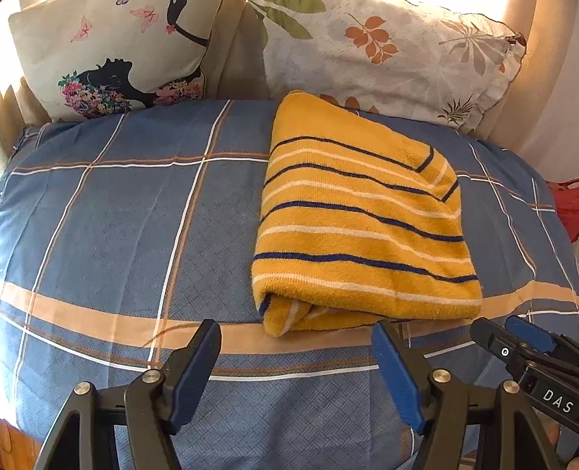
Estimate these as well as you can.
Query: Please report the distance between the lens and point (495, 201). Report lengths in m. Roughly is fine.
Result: Approximately 0.31 m.
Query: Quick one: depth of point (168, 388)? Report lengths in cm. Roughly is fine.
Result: It's roughly 6 cm from the lens.
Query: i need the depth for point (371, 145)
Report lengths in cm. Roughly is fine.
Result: Estimated at 26 cm.
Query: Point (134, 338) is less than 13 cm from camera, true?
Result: nope
